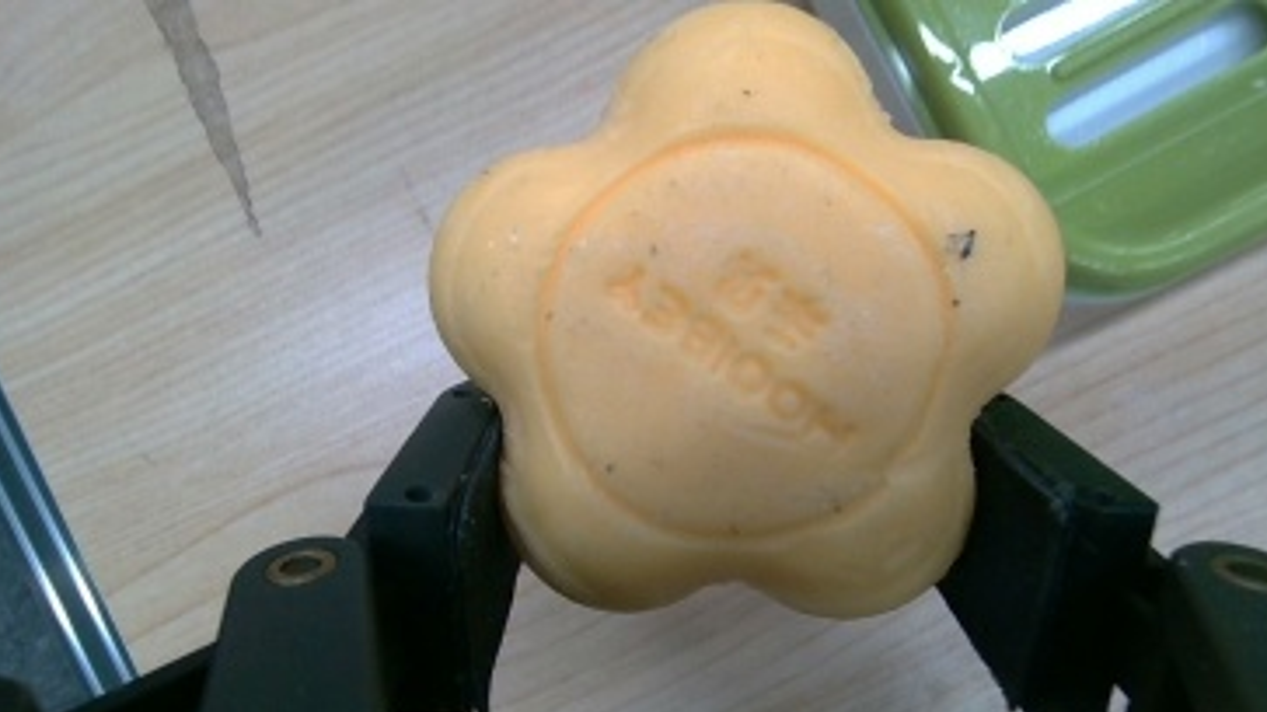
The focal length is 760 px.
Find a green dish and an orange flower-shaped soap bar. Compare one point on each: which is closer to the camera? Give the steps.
Green dish: pixel (1184, 113), depth ≈ 13.5 cm
Orange flower-shaped soap bar: pixel (748, 284), depth ≈ 6.9 cm
Depths: 6.9 < 13.5
Closer: orange flower-shaped soap bar
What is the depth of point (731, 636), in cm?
15.6
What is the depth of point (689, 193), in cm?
6.8
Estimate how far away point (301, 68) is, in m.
0.161
